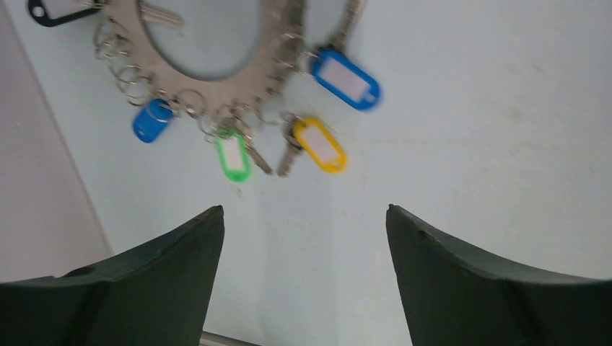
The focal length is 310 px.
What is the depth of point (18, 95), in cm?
27.7
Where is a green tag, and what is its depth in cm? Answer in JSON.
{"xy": [230, 142], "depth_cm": 24.6}
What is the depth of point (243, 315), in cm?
37.3
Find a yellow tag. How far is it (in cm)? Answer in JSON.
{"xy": [311, 133], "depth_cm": 22.4}
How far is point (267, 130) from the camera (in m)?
0.234
